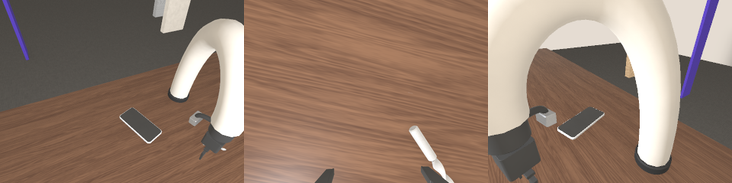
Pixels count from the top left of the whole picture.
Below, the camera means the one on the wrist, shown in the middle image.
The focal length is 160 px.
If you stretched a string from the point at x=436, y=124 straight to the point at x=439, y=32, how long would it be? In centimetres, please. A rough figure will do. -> 8
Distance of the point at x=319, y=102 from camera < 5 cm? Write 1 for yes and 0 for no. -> 0
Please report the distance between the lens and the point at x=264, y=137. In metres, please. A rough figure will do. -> 0.12
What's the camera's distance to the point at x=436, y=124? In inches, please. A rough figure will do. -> 5
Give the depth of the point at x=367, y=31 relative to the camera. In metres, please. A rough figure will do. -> 0.12
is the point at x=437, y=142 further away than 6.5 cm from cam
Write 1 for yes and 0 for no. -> 1
